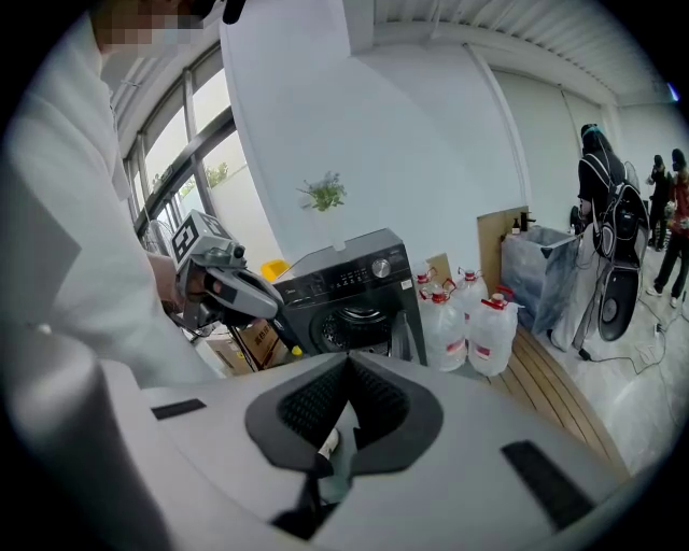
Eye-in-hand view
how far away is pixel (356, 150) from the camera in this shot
1046 mm
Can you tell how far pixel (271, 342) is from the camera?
1547 mm
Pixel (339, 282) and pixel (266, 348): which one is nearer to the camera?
pixel (339, 282)
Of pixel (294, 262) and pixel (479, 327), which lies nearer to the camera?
pixel (479, 327)
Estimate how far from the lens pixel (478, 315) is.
736 mm
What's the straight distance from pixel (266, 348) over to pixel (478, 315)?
1747 mm
